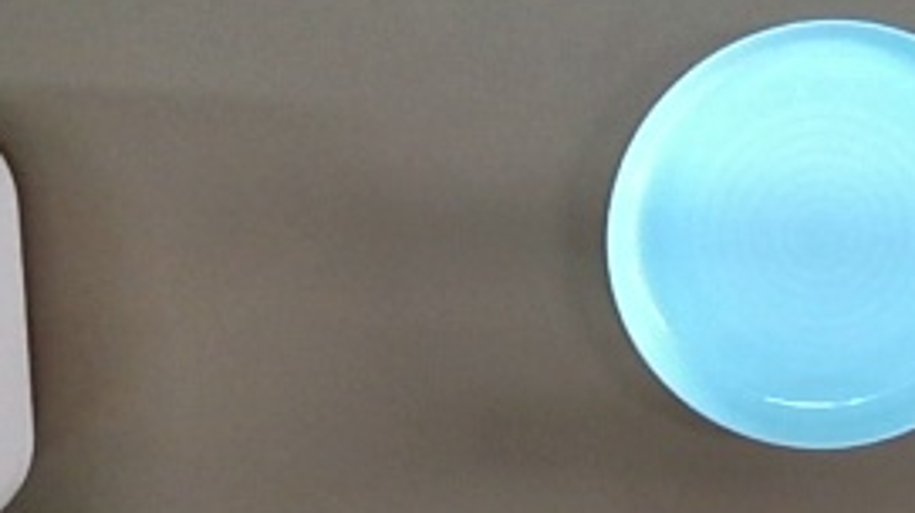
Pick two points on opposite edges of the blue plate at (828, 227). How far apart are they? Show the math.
Actual size ≈ 18.4 cm
Edges: (827, 21), (827, 447)
Size in the image = 447 − 21 = 426 px
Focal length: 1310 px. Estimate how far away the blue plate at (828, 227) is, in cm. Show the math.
Distance from the camera = focal length × actual size / size in the image = 1310 × 18.4 / 426 = 56.6 cm
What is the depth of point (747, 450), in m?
0.595
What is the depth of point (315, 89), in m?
0.562
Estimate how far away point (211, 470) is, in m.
0.606
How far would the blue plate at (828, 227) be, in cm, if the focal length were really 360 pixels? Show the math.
Distance from the camera = focal length × actual size / size in the image = 360 × 18.4 / 426 = 15.5 cm
